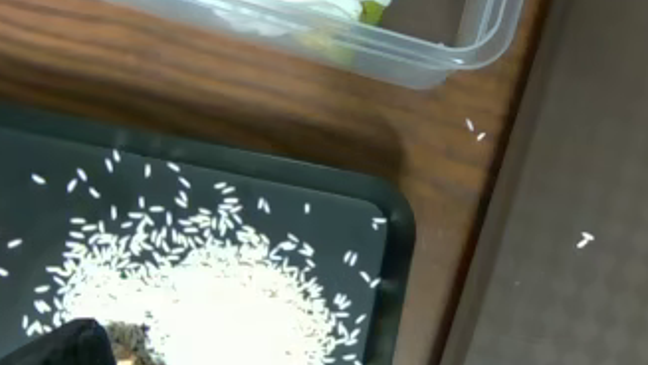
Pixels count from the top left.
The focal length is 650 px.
**Question:** What's the as-the-crow-flies distance from pixel <121, 137> to pixel <419, 32>? [metres] Tell me briefly.
**Answer:** Just about 0.162 m.

**Question:** What's the as-the-crow-flies distance from pixel <627, 225> to pixel <143, 233>? [metres] Tell me briefly.
**Answer:** Just about 0.250 m.

**Question:** What's the as-the-crow-flies distance from pixel <282, 340> to pixel <226, 141>? [metres] Tell me briefly.
**Answer:** Just about 0.104 m.

**Question:** what is distance of pixel <282, 340> to the camera
[metres] Tell me briefly.
**Answer:** 0.331 m, roughly.

**Question:** camera to pixel <335, 12> distance pls
[metres] Tell me briefly.
**Answer:** About 0.312 m.

